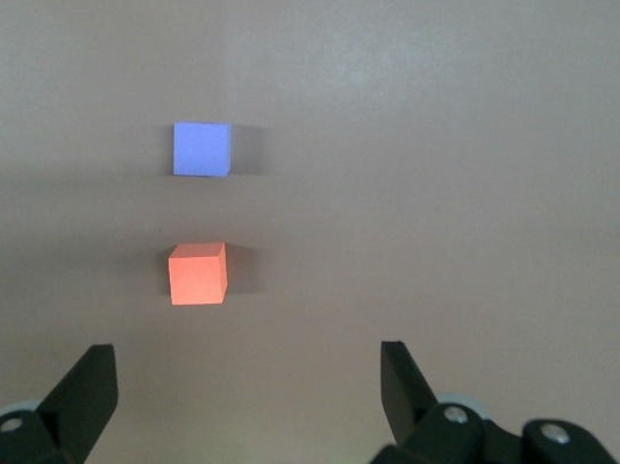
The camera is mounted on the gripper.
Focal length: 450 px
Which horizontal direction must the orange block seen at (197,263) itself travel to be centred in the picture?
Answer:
right
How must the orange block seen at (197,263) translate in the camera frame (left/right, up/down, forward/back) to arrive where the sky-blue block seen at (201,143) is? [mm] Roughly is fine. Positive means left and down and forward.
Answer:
(-10, -141, -26)
